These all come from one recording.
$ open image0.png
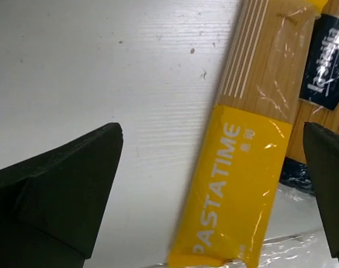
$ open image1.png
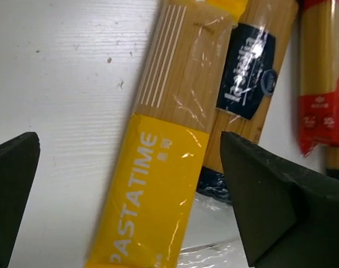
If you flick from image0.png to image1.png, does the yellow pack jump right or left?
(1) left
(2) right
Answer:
1
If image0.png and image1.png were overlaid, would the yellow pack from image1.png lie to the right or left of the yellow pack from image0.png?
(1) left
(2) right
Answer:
1
